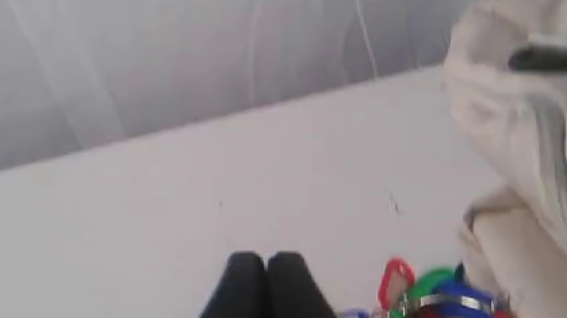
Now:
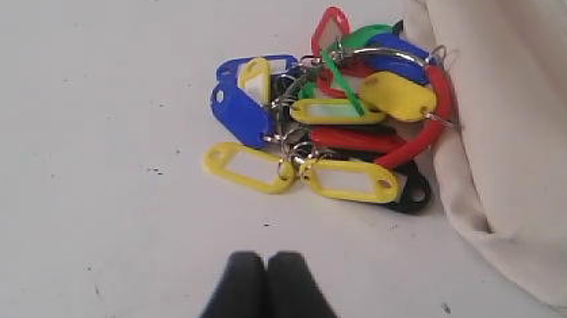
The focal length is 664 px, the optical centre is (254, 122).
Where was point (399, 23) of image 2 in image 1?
[460, 267]
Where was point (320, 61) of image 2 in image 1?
[390, 317]
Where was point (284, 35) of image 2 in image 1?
[353, 292]
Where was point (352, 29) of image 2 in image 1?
[416, 278]
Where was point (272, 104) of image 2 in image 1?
out of view
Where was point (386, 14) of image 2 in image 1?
[446, 256]
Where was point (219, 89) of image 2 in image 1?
out of view
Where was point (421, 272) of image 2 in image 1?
out of view
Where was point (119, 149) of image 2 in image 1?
out of view
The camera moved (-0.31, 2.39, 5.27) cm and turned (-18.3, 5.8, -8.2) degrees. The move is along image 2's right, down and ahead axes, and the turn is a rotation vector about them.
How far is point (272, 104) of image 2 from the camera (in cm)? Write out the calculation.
In image 1: out of view, so can't triangulate
Depth by eye ≈ 33.5 cm
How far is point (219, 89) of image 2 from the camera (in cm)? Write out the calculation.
In image 1: out of view, so can't triangulate
Depth by eye ≈ 35.1 cm
